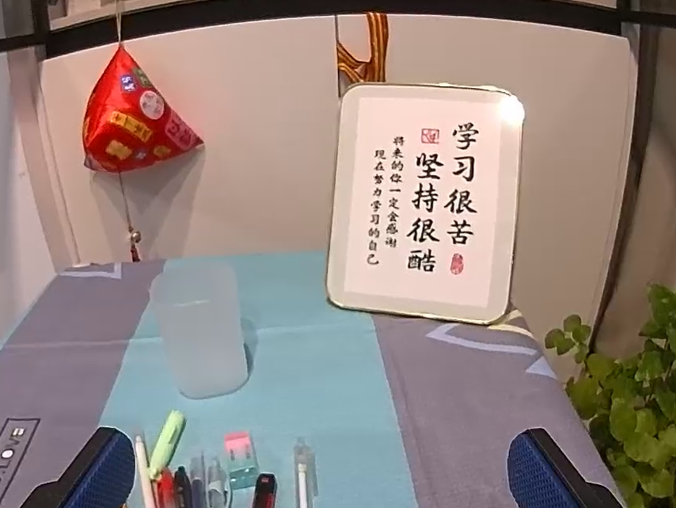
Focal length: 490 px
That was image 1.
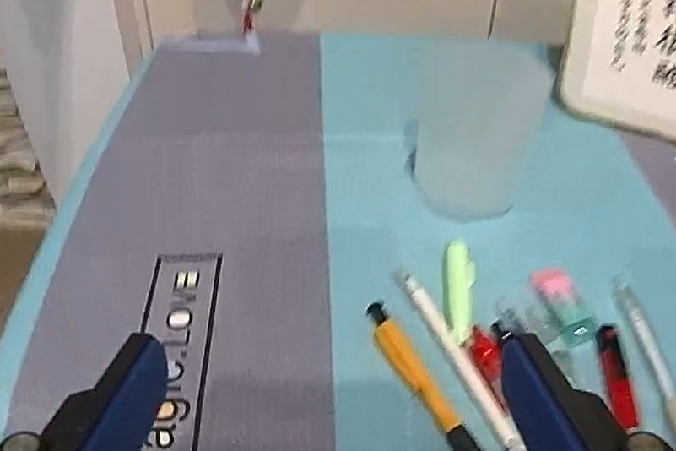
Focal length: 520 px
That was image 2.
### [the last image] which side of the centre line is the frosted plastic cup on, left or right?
right

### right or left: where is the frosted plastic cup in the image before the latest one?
left

